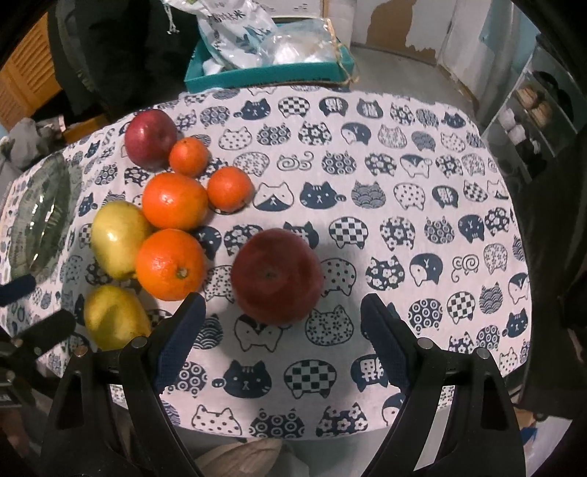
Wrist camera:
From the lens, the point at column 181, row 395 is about 142 millimeters away.
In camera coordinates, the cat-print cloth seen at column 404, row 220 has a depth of 219 millimeters.
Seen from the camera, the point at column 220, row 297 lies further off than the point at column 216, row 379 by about 40 millimeters.
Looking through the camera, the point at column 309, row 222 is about 225 millimeters away.
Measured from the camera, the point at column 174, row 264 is 156 millimeters away.
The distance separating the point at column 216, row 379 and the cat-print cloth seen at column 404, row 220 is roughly 238 millimeters.
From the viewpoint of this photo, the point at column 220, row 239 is 220 millimeters away.
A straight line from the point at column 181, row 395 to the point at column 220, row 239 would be 154 millimeters long.
